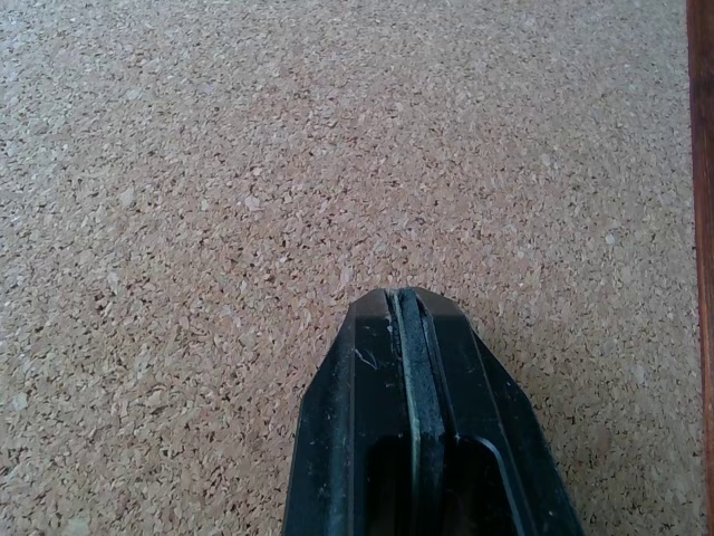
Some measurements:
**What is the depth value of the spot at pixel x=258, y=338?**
Roughly 100 mm from the viewpoint.

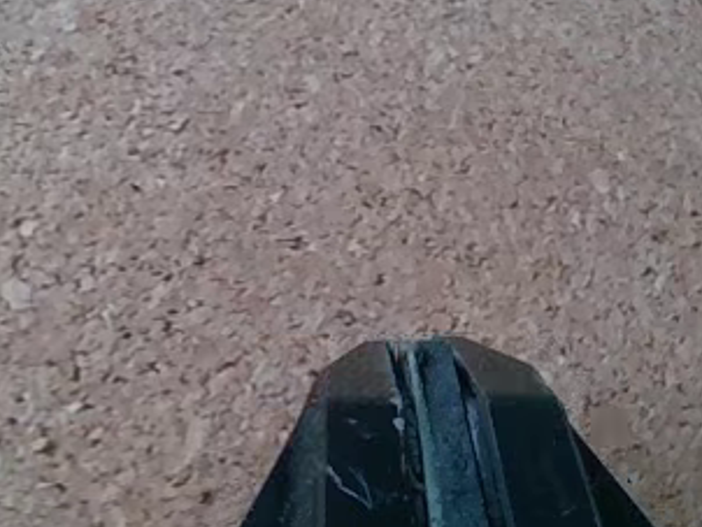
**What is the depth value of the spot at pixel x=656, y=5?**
Roughly 161 mm from the viewpoint.

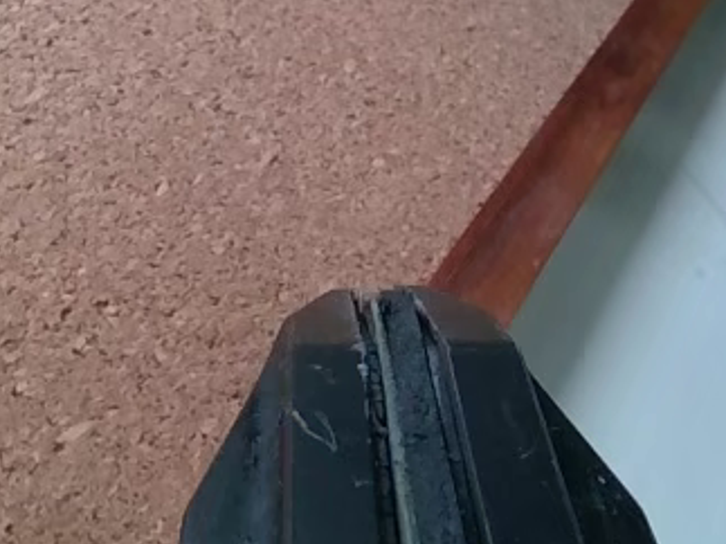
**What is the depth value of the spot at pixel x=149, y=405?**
Roughly 144 mm from the viewpoint.

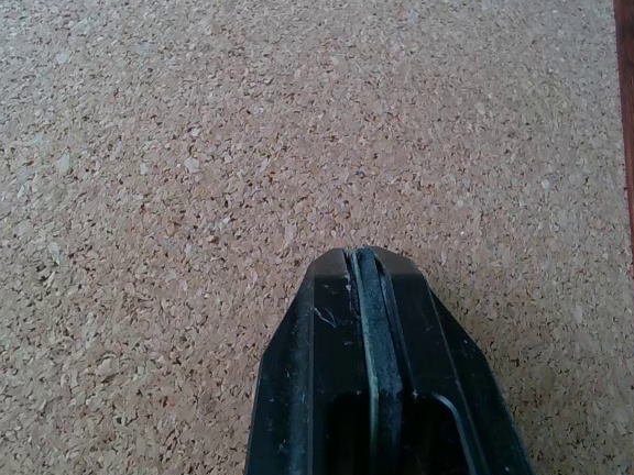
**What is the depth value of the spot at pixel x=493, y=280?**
Roughly 107 mm from the viewpoint.

